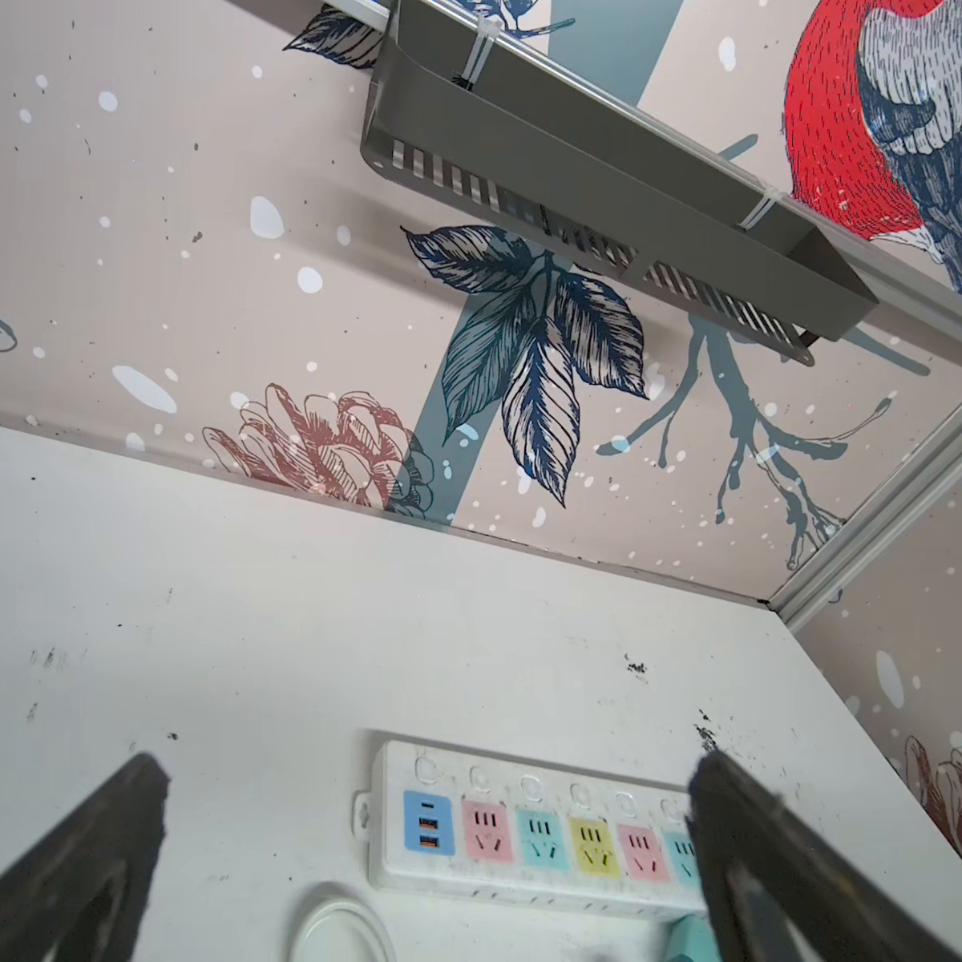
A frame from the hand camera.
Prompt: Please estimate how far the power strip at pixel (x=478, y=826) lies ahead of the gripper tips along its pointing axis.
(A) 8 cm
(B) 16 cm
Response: B

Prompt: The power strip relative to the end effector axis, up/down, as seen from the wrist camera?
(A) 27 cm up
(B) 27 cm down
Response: B

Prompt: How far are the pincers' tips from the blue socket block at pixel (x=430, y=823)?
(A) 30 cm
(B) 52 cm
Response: A

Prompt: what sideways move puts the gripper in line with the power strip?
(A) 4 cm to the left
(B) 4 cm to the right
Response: B

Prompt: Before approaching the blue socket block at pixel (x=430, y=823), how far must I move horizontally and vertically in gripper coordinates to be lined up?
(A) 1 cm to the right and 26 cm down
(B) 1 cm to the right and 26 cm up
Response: A

